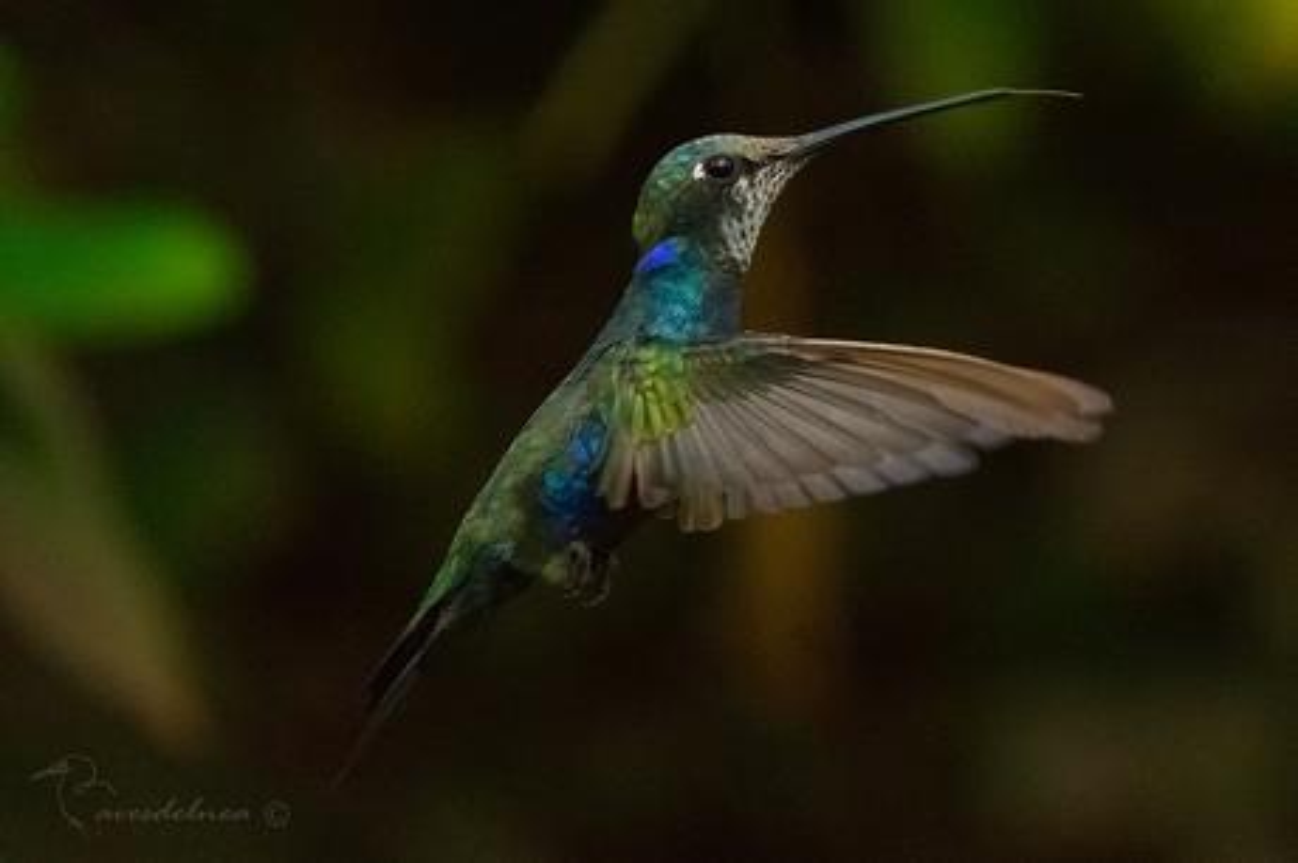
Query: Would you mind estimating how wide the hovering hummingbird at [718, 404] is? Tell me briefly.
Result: Approximately 1.5 inches.
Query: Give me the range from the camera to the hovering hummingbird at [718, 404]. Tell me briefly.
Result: Roughly 15.9 inches from the viewpoint.
